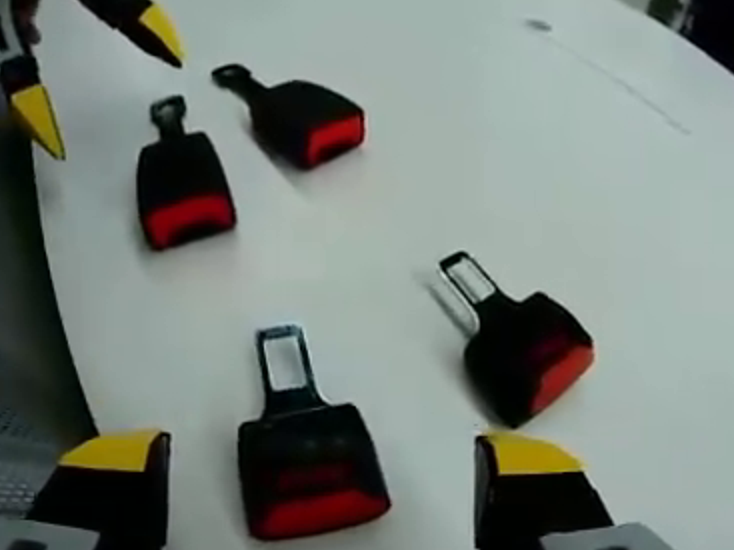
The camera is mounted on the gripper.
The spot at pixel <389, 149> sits 0.285 m from the camera.
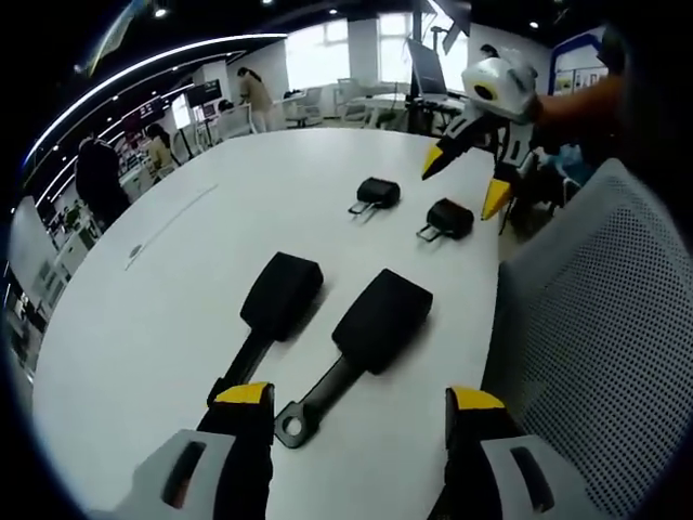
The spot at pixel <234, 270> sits 0.244 m from the camera.
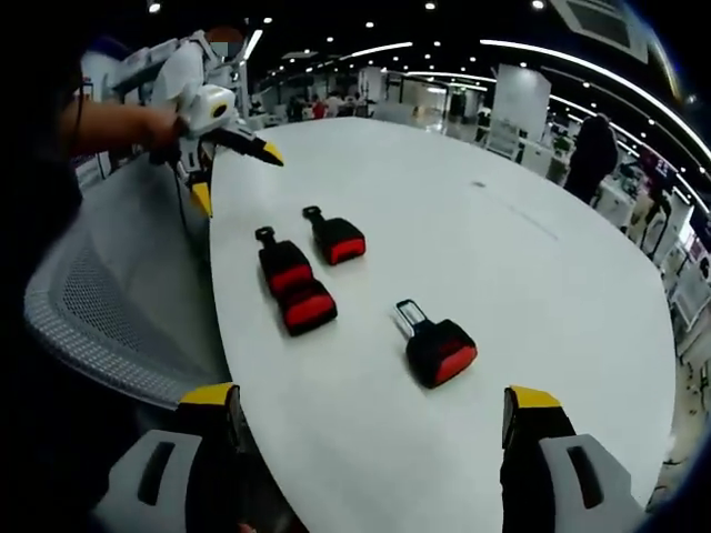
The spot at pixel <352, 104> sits 3.472 m from the camera.
